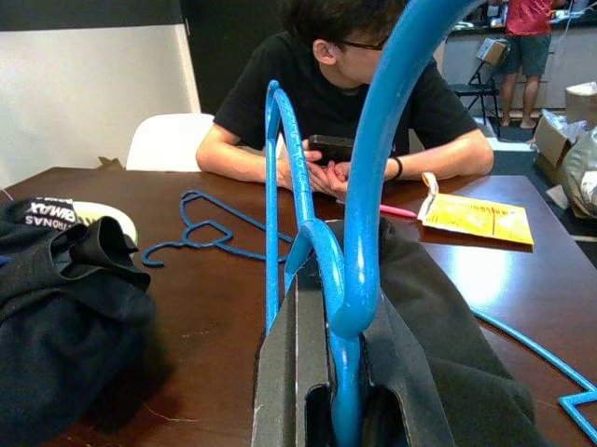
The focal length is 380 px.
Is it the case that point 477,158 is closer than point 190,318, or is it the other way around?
point 190,318

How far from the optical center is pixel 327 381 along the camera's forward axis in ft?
0.21

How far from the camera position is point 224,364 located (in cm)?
34.2

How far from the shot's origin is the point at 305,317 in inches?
2.97

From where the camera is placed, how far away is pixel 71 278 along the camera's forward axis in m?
0.25

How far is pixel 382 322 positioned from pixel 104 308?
0.25 metres

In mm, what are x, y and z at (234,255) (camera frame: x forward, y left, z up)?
(518, 85, -52)

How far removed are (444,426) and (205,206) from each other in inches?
25.33

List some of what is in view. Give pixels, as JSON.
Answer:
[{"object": "hanger", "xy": [348, 280]}]

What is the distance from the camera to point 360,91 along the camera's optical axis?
2.574 feet

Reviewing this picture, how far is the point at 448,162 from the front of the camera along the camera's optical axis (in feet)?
2.20

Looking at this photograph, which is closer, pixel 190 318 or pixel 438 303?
pixel 438 303

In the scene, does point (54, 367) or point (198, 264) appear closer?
point (54, 367)

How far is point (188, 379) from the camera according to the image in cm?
33.0

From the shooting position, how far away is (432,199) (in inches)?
22.92

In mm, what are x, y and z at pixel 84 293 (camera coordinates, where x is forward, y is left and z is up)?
(256, 143, -52)

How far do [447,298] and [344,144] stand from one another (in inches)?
11.39

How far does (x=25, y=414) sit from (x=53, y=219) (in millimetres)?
288
